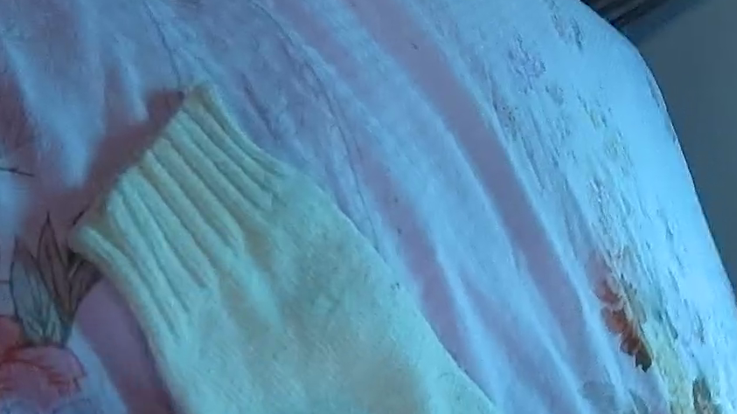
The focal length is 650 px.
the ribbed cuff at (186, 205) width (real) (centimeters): 4.1
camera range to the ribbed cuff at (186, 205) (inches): 6.8
